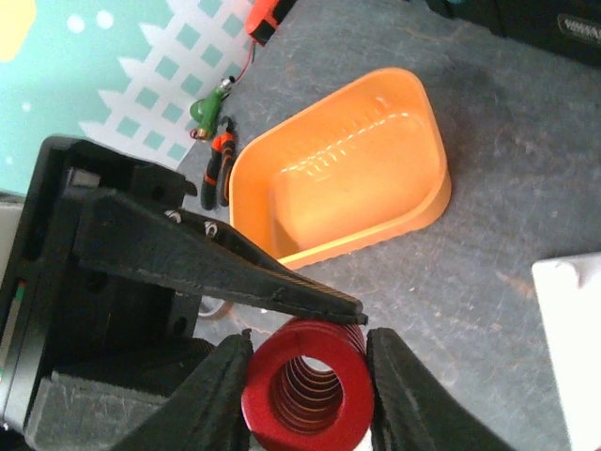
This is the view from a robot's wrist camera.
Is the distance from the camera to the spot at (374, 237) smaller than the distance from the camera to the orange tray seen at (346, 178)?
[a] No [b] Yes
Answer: b
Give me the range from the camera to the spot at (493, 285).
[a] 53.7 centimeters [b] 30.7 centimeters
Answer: b
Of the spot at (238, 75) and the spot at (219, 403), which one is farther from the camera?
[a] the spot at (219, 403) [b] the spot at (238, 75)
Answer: b
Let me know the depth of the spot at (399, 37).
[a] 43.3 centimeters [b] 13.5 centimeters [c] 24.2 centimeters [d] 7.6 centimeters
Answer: a
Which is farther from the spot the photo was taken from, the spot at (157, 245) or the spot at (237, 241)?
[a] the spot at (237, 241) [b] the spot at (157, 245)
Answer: a
